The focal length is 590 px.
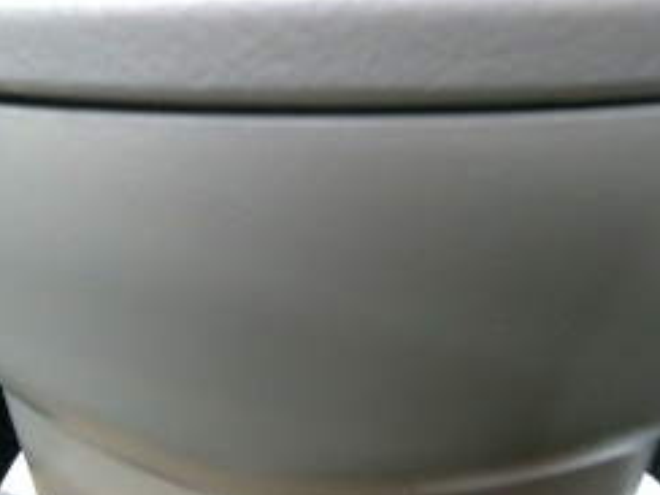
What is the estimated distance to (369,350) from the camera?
0.05 meters

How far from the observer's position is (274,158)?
40 mm

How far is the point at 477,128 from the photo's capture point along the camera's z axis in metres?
0.04

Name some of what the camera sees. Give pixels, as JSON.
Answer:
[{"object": "container", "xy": [339, 255]}]

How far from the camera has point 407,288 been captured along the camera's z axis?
0.04 metres

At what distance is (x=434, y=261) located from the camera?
0.142 feet

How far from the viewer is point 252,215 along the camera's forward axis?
4.1cm
